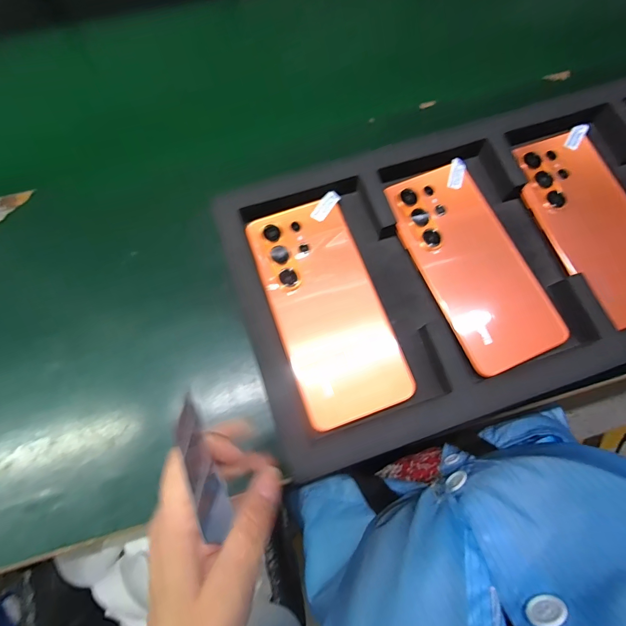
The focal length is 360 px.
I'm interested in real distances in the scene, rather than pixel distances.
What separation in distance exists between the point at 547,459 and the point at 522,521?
55 mm

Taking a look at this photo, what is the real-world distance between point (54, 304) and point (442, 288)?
1.855 feet

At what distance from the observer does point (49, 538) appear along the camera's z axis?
0.34 metres

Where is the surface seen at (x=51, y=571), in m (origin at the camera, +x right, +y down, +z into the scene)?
(-0.339, 0.336, 0.481)

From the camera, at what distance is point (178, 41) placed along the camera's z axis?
0.94m

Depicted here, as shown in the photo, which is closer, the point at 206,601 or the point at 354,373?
the point at 206,601

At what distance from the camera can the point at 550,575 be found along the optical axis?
0.21 m

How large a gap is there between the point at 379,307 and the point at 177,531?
18.7 cm

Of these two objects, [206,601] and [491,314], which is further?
[491,314]

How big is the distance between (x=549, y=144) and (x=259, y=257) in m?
0.27

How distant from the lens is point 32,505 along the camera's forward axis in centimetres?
34.5

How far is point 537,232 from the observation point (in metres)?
0.30

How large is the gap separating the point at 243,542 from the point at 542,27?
1496mm

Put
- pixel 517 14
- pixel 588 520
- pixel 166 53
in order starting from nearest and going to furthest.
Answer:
pixel 588 520
pixel 166 53
pixel 517 14

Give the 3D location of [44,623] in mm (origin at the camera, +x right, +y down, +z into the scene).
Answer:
(-329, 382, 456)

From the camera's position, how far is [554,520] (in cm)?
23.5

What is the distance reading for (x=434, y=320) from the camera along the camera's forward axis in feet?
0.90

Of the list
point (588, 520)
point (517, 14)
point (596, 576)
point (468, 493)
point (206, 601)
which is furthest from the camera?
point (517, 14)

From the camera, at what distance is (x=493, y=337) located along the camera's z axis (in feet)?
0.88

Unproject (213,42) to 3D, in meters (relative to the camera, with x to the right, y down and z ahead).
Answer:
(-0.272, -0.747, 0.995)

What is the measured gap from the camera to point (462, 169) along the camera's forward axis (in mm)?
306

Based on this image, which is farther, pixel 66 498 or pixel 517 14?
pixel 517 14

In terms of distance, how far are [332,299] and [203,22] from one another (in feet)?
3.58
